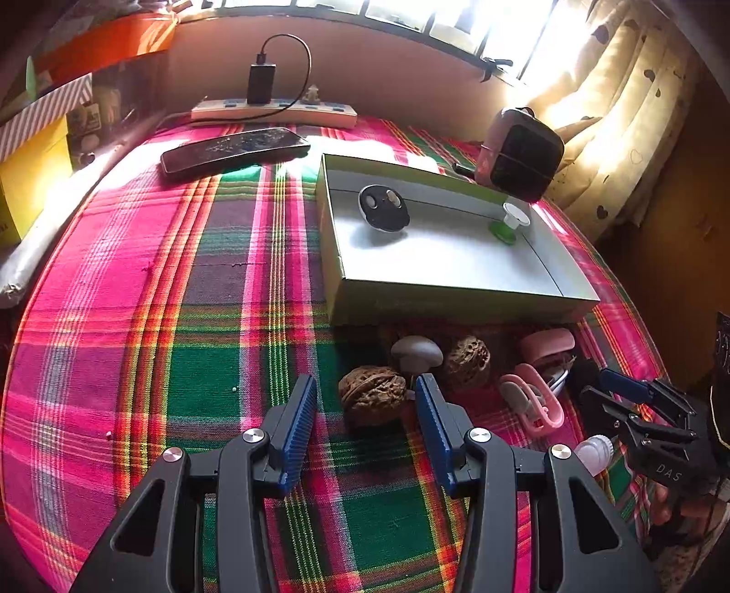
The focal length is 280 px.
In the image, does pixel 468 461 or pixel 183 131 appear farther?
pixel 183 131

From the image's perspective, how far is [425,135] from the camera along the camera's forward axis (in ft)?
1.53

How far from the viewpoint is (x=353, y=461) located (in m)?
0.11

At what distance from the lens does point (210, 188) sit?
0.654ft

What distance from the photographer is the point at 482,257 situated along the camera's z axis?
0.23m

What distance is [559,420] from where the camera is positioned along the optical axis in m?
0.13

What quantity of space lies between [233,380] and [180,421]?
0.03 meters

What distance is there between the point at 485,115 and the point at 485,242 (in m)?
0.52

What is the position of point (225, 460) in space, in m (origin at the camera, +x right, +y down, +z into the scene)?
(-0.039, 0.042, 0.063)

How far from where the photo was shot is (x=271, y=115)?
0.32m

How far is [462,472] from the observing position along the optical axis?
66mm

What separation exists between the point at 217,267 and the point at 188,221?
5.9 cm

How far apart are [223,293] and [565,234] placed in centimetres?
47.9

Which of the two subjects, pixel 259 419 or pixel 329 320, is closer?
pixel 259 419

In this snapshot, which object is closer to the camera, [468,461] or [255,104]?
[468,461]

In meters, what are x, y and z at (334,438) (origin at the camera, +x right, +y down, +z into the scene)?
(-0.014, 0.057, 0.116)

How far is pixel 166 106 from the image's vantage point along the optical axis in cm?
34.4

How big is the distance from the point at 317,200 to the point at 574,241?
1.378 ft

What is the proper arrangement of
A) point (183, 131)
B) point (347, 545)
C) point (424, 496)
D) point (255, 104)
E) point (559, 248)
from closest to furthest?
1. point (347, 545)
2. point (424, 496)
3. point (559, 248)
4. point (183, 131)
5. point (255, 104)

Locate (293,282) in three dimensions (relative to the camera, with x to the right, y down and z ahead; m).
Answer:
(-0.042, -0.017, 0.162)

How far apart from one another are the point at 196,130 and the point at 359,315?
36.8 centimetres

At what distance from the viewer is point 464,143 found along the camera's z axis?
0.53 metres

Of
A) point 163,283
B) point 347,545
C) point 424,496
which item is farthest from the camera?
point 163,283
